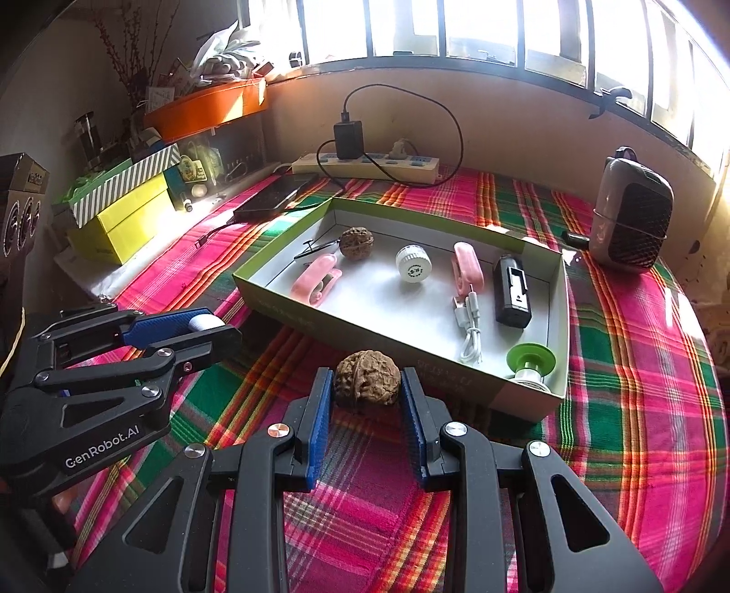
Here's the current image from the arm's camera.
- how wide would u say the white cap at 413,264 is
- About 27 mm
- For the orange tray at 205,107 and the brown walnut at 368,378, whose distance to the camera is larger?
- The orange tray
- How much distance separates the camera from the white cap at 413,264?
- About 219 mm
